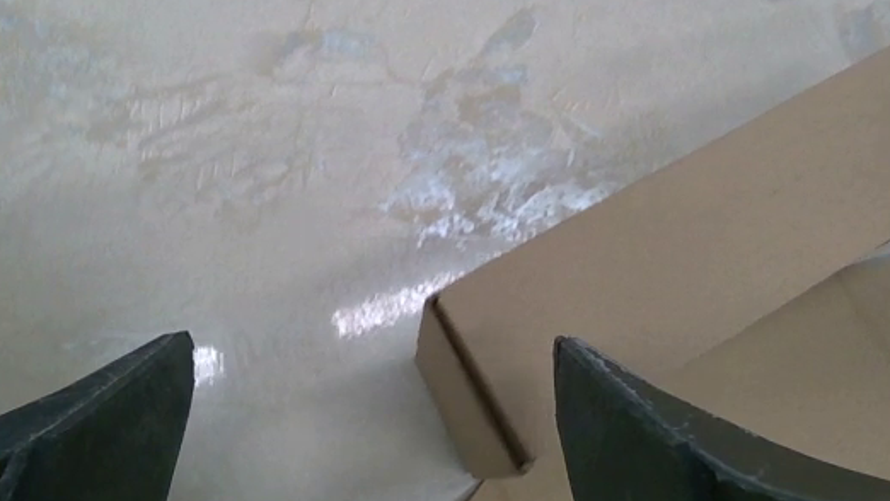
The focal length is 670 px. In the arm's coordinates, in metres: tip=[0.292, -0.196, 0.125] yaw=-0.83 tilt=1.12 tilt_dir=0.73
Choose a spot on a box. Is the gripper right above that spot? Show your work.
Box: pixel (716, 275)
Going straight down, the gripper lands at: (371, 386)
Gap right in the image ~ 0.092 m
Gap up in the image ~ 0.024 m
Image right, in the arm's axes = (cos(yaw), sin(yaw)) = (cos(-0.83), sin(-0.83)) = (0.675, -0.738)
Image up, in the arm's axes = (-sin(yaw), cos(yaw)) = (0.738, 0.675)
Move = gap right * image right + gap up * image up = 0.092 * (0.675, -0.738) + 0.024 * (0.738, 0.675) = (0.080, -0.052) m
Target = tip + move = (0.292, -0.196) + (0.080, -0.052) = (0.372, -0.248) m
Distance to move = sqrt(0.080**2 + (-0.052)**2) = 0.095 m
Lined up (within 0.02 m)? 0.095 >= 0.02, so no
